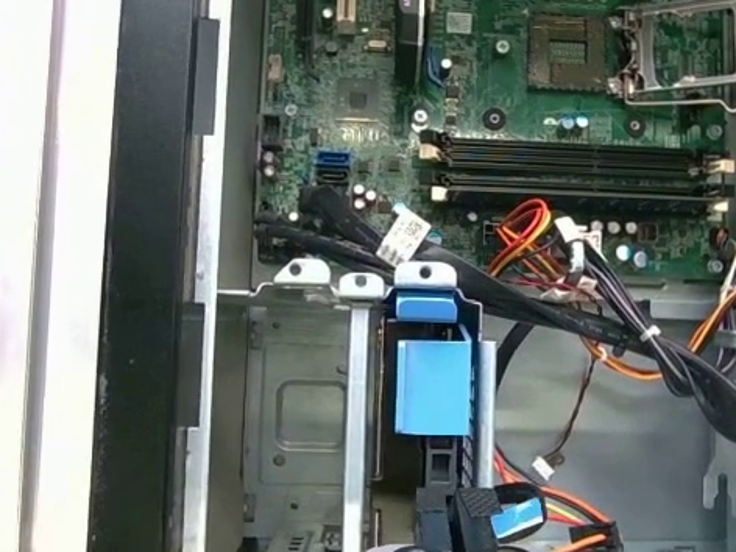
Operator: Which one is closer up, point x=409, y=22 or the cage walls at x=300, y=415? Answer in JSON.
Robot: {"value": "point x=409, y=22"}
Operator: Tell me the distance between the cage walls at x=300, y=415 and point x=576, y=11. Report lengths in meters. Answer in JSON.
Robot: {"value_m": 0.259}
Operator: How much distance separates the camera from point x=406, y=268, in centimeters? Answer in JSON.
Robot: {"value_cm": 17.4}
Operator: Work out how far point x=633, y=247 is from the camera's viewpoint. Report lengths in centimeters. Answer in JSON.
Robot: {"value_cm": 30.9}
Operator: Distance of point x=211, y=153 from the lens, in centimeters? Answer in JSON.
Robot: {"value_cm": 16.8}
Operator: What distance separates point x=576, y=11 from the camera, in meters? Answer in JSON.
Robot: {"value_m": 0.322}
